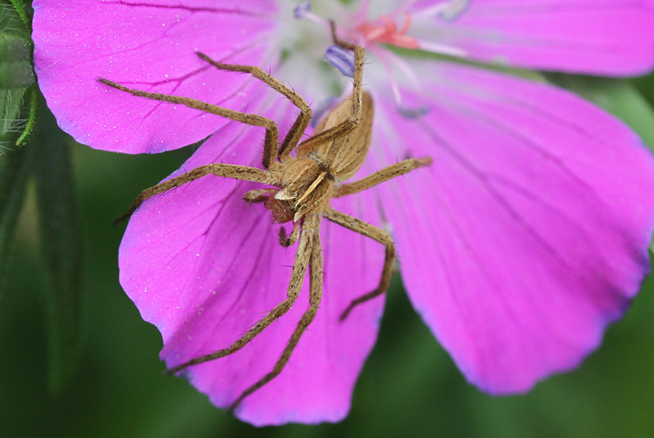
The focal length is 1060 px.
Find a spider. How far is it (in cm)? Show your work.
Pixel: (296, 191)
Edges: (270, 380), (334, 34)
Span in the image = √((334 − 270)² + (380 − 34)²) = 352 px
True span ≈ 2.5 cm
Depth = focal length × true span / span in the image = 1060 × 2.5 / 352 = 7.5 cm
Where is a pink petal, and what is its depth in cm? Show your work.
Pixel: (244, 280)
Edges: (159, 195), (349, 409)
Span in the image = √((349 − 159)² + (409 − 195)²) = 286 px
True span ≈ 1.9 cm
Depth = focal length × true span / span in the image = 1060 × 1.9 / 286 = 7.0 cm
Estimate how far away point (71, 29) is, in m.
0.059
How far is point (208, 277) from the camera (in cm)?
6.7
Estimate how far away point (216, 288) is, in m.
0.067
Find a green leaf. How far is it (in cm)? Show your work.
Pixel: (58, 245)
Edges: (43, 104), (62, 387)
Span in the image = √((62 − 43)² + (387 − 104)²) = 284 px
True span ≈ 1.8 cm
Depth = focal length × true span / span in the image = 1060 × 1.8 / 284 = 6.7 cm
